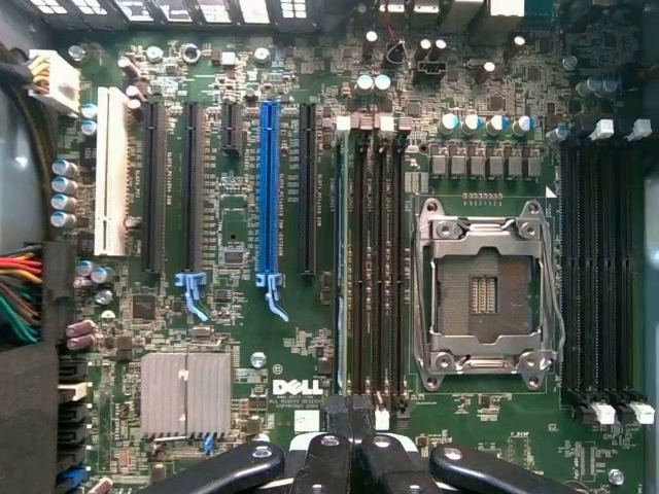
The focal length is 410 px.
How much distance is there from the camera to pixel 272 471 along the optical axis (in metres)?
0.083

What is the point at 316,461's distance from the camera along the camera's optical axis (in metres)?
0.087

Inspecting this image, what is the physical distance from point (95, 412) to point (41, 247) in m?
0.092

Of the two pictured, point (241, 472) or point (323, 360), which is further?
point (323, 360)

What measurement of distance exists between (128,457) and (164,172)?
0.504 feet

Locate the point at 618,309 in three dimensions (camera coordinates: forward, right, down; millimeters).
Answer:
(221, 160, 32)

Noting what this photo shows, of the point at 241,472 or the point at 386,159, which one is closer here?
the point at 241,472

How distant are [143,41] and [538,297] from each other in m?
0.258

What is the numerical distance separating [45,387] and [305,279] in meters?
0.131

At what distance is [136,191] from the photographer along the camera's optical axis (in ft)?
0.717

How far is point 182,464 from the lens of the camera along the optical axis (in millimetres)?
216

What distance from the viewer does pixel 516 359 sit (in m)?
0.216

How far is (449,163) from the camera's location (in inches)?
8.64

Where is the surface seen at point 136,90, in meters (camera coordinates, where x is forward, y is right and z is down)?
(0.208, -0.100, -0.084)

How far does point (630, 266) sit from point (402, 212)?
0.426ft

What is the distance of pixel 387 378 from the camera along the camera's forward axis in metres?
0.216

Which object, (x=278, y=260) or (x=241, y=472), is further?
(x=278, y=260)

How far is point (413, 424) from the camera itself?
21.9 centimetres

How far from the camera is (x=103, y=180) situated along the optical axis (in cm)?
20.4

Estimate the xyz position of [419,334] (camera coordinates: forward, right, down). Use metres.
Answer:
(0.217, 0.049, 0.045)

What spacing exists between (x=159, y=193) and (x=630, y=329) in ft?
0.865
